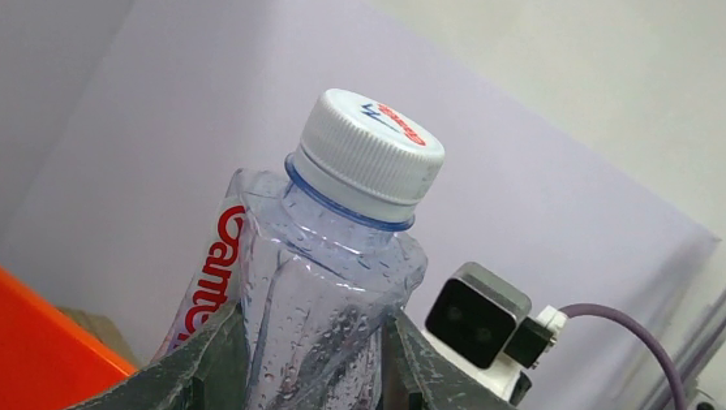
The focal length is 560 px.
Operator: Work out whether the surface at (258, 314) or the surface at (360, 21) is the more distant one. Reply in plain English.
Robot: Farther: the surface at (360, 21)
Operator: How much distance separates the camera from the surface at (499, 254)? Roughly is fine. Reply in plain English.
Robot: The surface at (499, 254) sits about 0.91 m away.
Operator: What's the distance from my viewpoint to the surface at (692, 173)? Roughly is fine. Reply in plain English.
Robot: Roughly 0.94 m.
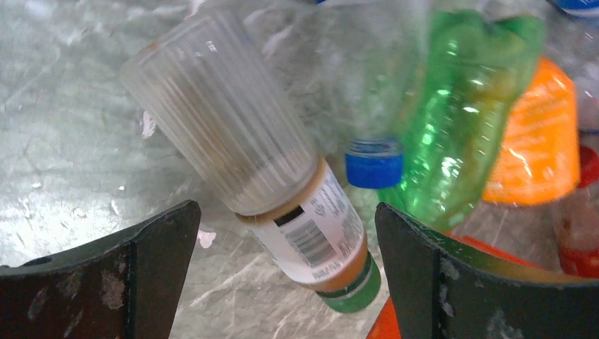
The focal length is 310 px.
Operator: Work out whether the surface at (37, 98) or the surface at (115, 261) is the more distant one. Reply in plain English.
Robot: Farther: the surface at (37, 98)
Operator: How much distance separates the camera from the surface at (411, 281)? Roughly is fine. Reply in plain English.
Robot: The surface at (411, 281) sits about 0.10 m away.
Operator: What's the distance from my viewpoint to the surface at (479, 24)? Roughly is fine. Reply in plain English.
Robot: Roughly 0.14 m.
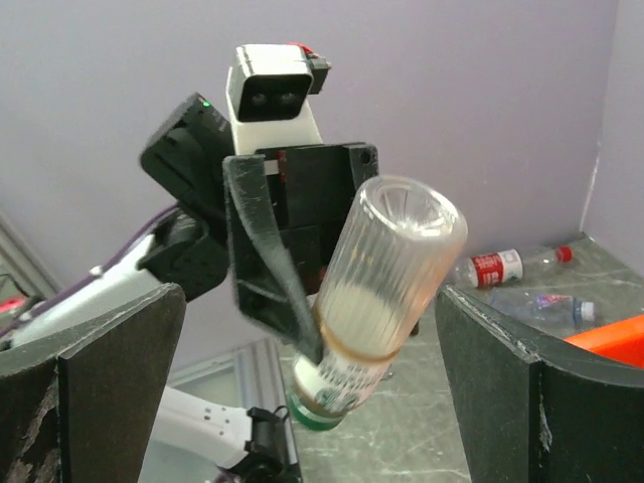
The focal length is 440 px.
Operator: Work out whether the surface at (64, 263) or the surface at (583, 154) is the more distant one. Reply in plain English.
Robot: Farther: the surface at (583, 154)
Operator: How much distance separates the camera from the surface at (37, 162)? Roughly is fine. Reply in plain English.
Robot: The surface at (37, 162) sits about 0.61 m away.
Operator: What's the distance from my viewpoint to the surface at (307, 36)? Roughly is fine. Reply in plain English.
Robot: Roughly 0.61 m.
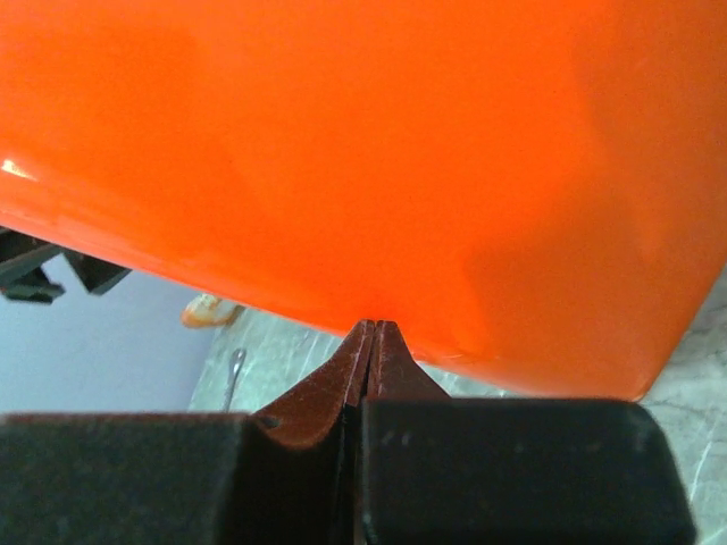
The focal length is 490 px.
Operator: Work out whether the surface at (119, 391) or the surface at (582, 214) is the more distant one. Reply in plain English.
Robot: Farther: the surface at (119, 391)
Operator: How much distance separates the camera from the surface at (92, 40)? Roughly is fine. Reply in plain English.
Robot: The surface at (92, 40) sits about 0.11 m away.
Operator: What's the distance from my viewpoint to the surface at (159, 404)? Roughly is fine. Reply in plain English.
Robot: Roughly 0.75 m.
